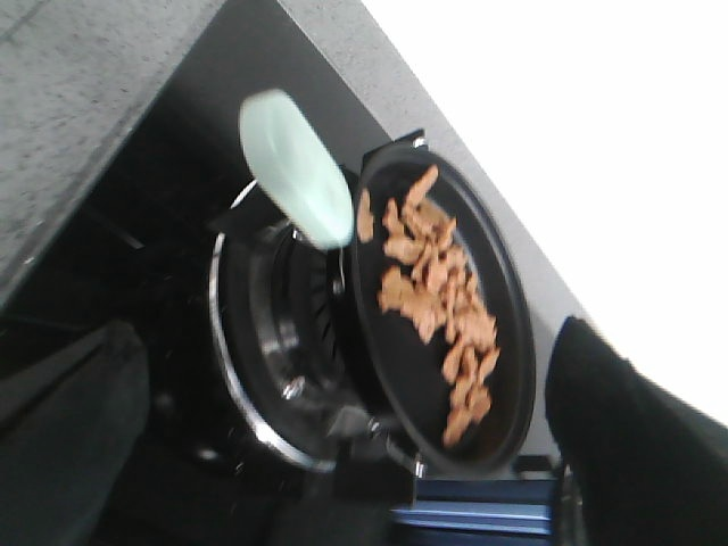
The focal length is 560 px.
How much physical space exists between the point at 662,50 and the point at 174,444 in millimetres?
446

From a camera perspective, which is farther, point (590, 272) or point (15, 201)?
point (590, 272)

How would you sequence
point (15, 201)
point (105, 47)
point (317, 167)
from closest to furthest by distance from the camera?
point (317, 167) < point (15, 201) < point (105, 47)

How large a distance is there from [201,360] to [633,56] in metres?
0.406

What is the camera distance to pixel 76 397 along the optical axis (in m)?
0.076

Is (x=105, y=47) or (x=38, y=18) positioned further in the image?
(x=105, y=47)

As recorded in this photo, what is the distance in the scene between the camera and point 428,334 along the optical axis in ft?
0.949

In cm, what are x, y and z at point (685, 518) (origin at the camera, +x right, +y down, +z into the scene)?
(3.9, 3.3, 6.9)

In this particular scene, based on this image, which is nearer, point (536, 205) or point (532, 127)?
point (532, 127)

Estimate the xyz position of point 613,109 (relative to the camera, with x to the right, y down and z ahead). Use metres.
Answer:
(0.219, -0.121, 0.494)

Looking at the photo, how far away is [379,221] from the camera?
11.48 inches

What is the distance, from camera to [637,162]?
53.3 cm

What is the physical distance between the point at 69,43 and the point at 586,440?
0.873 ft

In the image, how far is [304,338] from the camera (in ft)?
0.917

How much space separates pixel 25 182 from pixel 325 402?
17.1cm

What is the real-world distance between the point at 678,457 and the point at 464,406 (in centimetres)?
23.5

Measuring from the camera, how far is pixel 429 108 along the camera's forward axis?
0.517 metres

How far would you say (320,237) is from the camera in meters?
0.195

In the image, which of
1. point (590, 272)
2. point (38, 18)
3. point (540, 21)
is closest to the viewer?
point (38, 18)

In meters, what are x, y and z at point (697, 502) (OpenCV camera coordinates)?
(0.040, 0.031, 0.067)

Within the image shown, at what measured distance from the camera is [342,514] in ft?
1.004

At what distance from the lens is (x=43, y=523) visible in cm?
7.1

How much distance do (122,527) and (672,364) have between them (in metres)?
0.780
